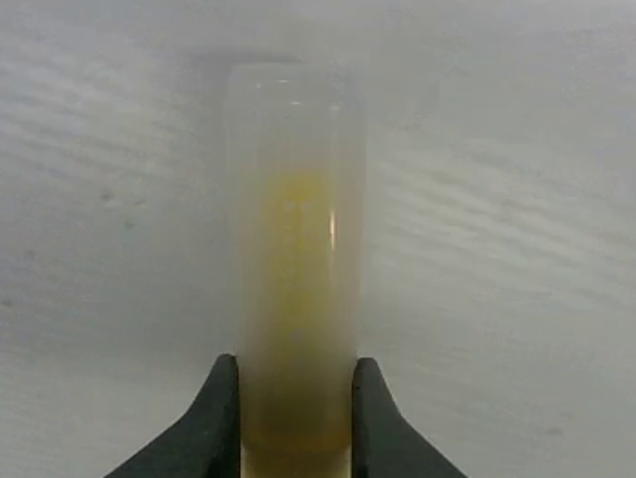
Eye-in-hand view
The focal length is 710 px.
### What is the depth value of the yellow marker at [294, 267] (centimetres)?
I'd say 14.4 centimetres.

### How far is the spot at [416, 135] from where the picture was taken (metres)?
Maybe 0.150 metres.

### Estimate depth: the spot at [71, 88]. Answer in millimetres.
Depth: 143 millimetres.

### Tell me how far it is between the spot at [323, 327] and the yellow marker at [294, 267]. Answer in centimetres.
Close to 1.4 centimetres.

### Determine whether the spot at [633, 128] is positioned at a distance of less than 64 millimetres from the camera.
no

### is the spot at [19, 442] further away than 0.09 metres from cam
yes

